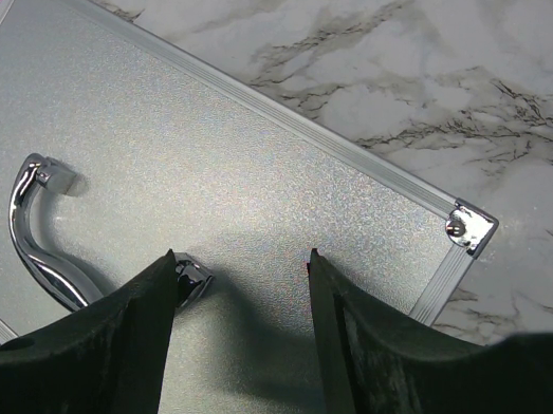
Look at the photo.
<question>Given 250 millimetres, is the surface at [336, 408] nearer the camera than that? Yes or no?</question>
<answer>Yes.</answer>
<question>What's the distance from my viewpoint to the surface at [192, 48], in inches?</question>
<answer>Around 14.0 inches.</answer>
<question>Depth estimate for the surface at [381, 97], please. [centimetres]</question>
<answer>Around 31.8 centimetres.</answer>
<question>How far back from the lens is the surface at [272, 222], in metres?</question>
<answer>Around 0.156 metres.</answer>
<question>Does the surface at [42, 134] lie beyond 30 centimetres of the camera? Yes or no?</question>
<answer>No.</answer>
